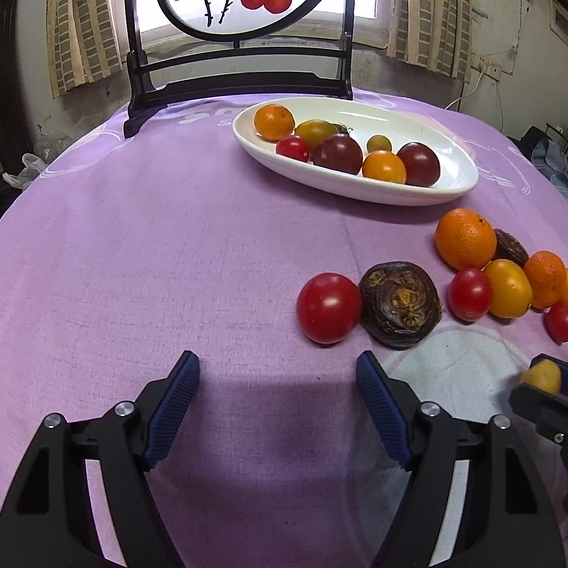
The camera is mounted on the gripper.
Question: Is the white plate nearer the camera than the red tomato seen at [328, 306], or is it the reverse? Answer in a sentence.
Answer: Depth-wise, of the white plate and the red tomato seen at [328, 306], the nearer is the red tomato.

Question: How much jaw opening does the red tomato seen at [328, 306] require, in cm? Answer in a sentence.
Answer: The true width of the red tomato seen at [328, 306] is 2.9 cm.

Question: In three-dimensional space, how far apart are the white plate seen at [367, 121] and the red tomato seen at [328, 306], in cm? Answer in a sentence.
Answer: A straight line from the white plate seen at [367, 121] to the red tomato seen at [328, 306] would be 31.1 cm long.

